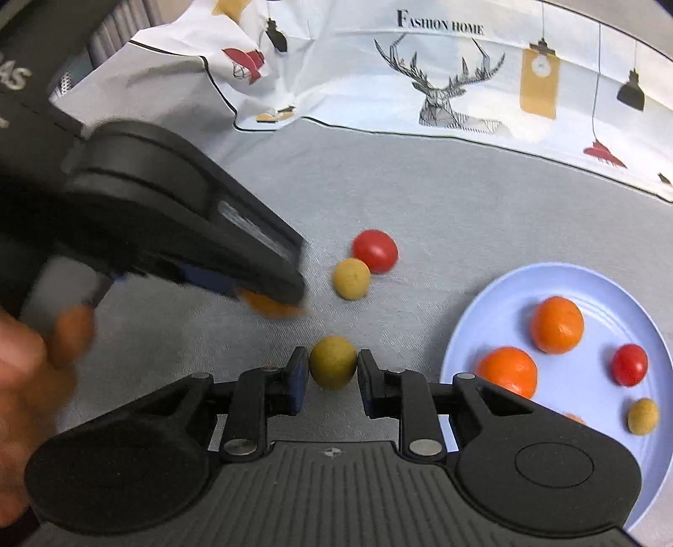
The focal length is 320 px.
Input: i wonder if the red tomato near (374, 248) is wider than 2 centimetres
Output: yes
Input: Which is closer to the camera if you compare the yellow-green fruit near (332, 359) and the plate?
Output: the yellow-green fruit
